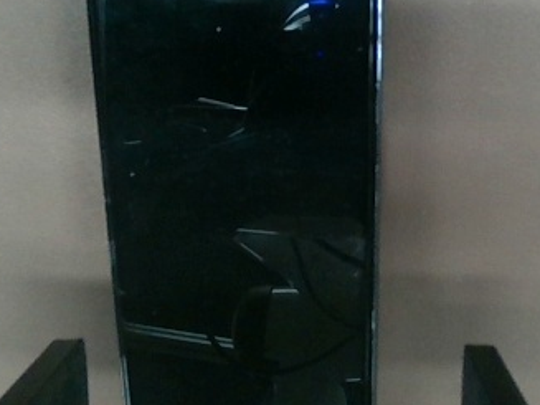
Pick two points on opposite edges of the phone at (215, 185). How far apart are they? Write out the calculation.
Actual size ≈ 6.9 cm
Edge pixels: (104, 185), (377, 185)
Size in pixels = 377 - 104 = 273 px
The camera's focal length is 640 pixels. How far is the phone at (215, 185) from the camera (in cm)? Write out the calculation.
Distance from the camera = focal length × actual size / size in pixels = 640 × 6.9 / 273 = 16.2 cm
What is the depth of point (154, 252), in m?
0.167
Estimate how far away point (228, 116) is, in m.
0.157
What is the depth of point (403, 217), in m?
0.178
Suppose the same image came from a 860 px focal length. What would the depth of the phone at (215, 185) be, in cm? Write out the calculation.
Distance from the camera = focal length × actual size / size in pixels = 860 × 6.9 / 273 = 21.7 cm
